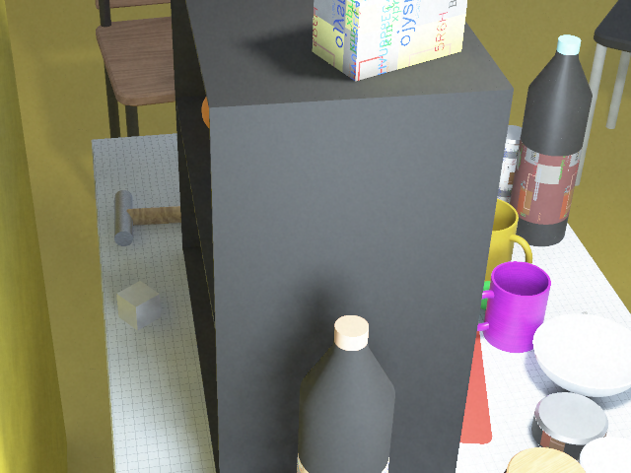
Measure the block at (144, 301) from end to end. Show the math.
Physical size ≈ 6.5 cm
Opposite edges: (118, 316), (159, 293)
Size in the image = √((159 − 118)² + (316 − 293)²) = 47 px
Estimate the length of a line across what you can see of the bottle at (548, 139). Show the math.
Physical size ≈ 8.6 cm
Opposite edges: (521, 134), (582, 146)
Size in the image = √((582 − 521)² + (146 − 134)²) = 62 px
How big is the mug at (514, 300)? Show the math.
Physical size ≈ 11.8 cm
Opposite edges: (504, 351), (522, 262)
Size in the image = √((522 − 504)² + (351 − 262)²) = 91 px
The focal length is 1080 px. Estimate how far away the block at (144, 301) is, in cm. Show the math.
Depth = focal length × physical size / size in the image = 1080 × 6.5 / 47 = 149.4 cm
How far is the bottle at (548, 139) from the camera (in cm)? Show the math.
Depth = focal length × physical size / size in the image = 1080 × 8.6 / 62 = 149.8 cm
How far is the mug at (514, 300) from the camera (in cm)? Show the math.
Depth = focal length × physical size / size in the image = 1080 × 11.8 / 91 = 140.0 cm
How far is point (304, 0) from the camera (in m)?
1.08
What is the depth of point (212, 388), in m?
1.32
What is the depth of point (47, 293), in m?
2.60
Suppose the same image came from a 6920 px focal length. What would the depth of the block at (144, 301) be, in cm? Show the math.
Depth = focal length × physical size / size in the image = 6920 × 6.5 / 47 = 957.0 cm
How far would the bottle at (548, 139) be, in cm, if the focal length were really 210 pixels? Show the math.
Depth = focal length × physical size / size in the image = 210 × 8.6 / 62 = 29.1 cm
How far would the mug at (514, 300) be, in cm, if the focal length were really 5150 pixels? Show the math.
Depth = focal length × physical size / size in the image = 5150 × 11.8 / 91 = 667.8 cm
